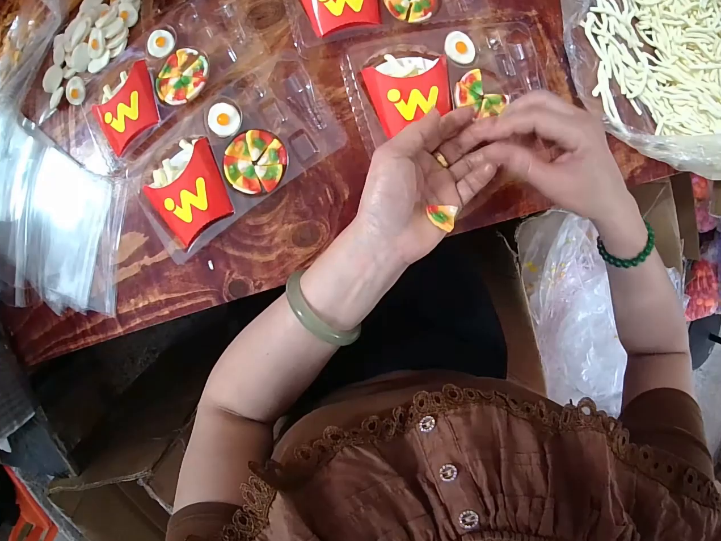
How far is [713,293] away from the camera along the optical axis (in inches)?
33.20

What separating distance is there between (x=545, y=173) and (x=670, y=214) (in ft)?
2.18

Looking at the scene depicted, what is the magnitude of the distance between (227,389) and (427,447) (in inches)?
6.69

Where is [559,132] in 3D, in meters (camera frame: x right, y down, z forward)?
(0.134, -0.096, 0.197)

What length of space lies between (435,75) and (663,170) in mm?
365

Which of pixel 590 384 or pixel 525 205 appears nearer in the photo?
pixel 525 205

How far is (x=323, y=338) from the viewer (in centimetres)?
26.7

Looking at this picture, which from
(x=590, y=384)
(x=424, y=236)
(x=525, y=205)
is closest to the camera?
(x=424, y=236)

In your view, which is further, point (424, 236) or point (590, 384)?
point (590, 384)

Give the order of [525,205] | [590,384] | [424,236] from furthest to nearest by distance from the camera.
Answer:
[590,384], [525,205], [424,236]

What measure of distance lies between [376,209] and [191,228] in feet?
0.57

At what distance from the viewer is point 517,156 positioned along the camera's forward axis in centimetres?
21.5

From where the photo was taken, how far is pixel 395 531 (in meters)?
0.15

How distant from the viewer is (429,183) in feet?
0.88

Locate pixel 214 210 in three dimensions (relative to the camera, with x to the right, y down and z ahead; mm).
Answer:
(-130, -51, 285)

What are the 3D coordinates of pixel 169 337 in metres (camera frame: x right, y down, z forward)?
(-0.642, 0.221, 1.016)

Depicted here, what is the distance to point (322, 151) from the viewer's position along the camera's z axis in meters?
0.30

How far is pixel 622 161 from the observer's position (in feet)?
1.08

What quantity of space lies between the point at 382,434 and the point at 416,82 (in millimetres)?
279

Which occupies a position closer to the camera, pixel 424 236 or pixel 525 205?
pixel 424 236

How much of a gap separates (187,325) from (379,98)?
974 millimetres

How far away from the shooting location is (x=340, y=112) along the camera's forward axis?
0.30 m

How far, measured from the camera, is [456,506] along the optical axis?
0.16 metres
